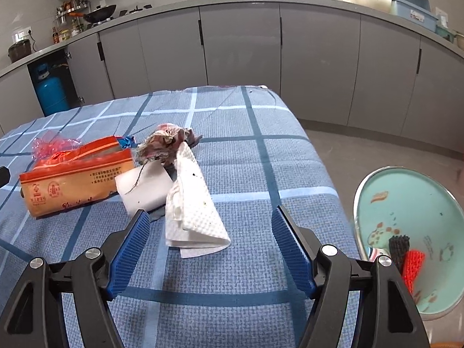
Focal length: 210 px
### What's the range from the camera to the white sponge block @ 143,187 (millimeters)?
Depth: 194 mm.

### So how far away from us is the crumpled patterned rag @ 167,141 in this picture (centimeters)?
Maybe 20.5 cm.

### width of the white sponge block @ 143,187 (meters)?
About 0.053 m across.

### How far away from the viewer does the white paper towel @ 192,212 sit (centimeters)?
Roughly 15.5 cm.

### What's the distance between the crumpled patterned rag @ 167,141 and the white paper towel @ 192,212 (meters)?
0.082 m or so.

